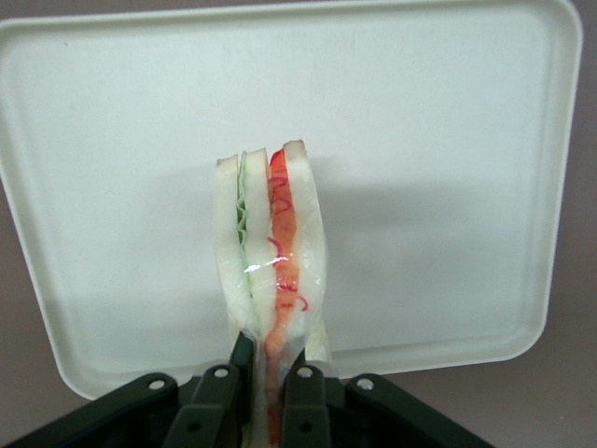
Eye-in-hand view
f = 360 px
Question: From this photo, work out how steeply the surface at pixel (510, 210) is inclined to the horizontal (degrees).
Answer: 1

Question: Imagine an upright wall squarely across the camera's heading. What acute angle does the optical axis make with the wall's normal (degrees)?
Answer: 75

